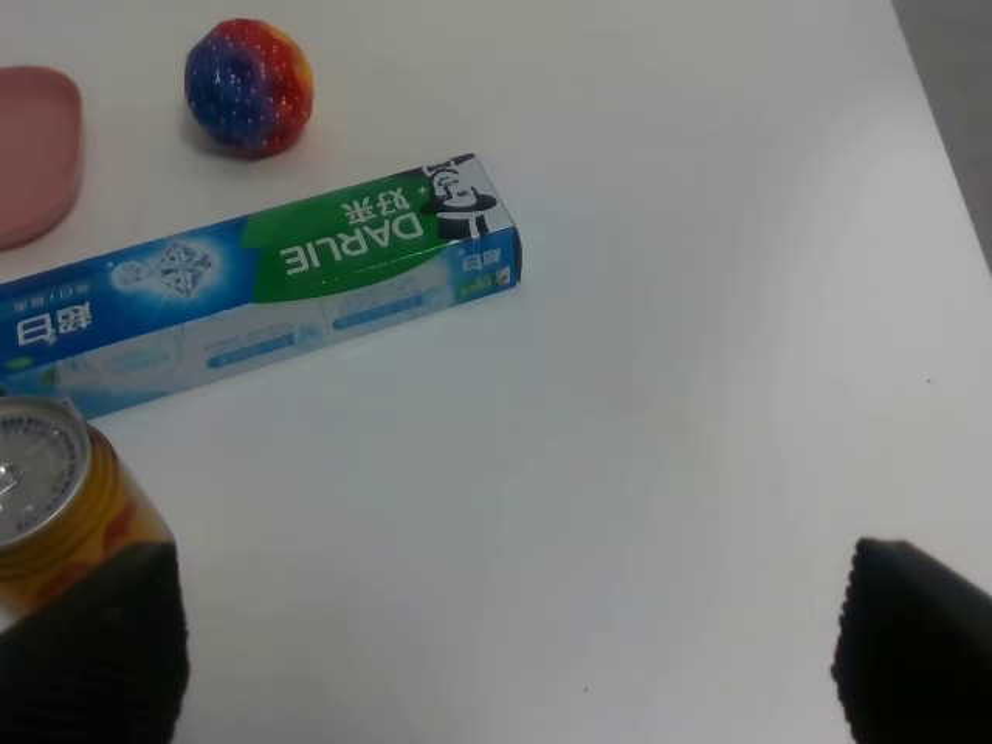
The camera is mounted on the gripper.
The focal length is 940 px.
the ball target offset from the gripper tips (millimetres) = left 118; up 25; forward 415
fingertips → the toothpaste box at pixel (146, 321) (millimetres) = 338
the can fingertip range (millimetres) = 245
